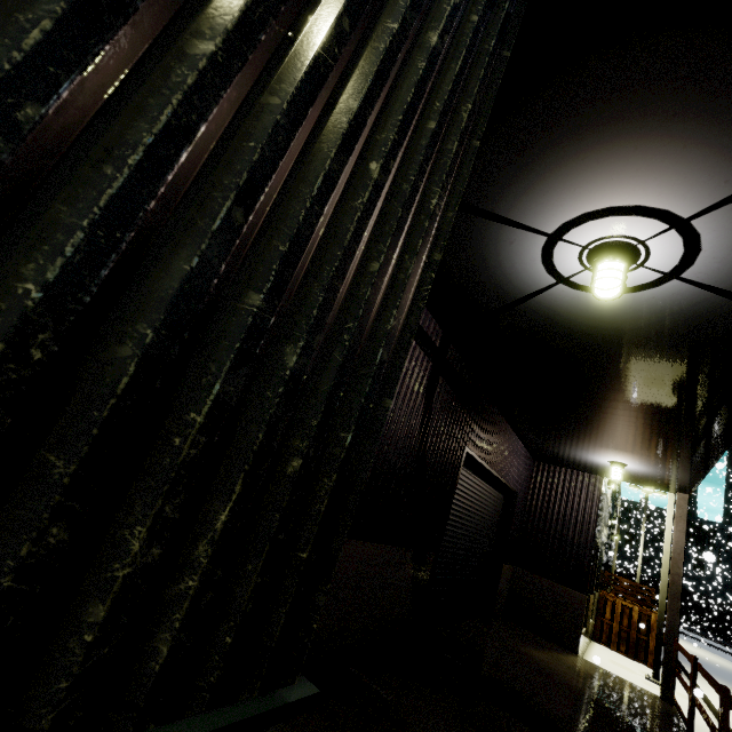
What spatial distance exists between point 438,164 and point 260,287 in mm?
1017

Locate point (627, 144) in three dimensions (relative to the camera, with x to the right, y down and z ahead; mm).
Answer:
(1824, -1545, 2555)

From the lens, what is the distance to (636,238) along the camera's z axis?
10.5 feet

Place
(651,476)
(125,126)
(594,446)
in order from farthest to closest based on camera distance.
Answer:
(651,476) → (594,446) → (125,126)

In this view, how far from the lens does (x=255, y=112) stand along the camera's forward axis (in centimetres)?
80

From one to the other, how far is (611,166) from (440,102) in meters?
2.07

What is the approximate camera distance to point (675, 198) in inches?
109

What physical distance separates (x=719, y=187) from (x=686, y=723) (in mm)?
9855

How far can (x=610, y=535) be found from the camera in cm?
2075

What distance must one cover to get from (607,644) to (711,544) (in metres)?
60.1

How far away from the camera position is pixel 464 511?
851 centimetres

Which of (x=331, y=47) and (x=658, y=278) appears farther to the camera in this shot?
(x=658, y=278)

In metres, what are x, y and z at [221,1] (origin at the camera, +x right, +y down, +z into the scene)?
(-0.28, -0.72, 0.72)

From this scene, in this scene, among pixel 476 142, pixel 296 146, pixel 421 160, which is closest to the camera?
pixel 296 146

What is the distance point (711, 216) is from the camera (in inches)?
111

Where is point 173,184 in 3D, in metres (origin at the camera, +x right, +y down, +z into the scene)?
(-0.36, -0.34, 0.68)

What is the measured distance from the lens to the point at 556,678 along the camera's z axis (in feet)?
23.9

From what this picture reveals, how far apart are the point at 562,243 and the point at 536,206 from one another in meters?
0.52

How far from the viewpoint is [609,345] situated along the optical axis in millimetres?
4840

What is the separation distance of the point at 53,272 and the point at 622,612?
21.2 m

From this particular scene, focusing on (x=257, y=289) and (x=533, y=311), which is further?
(x=533, y=311)

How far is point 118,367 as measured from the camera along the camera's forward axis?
0.64m
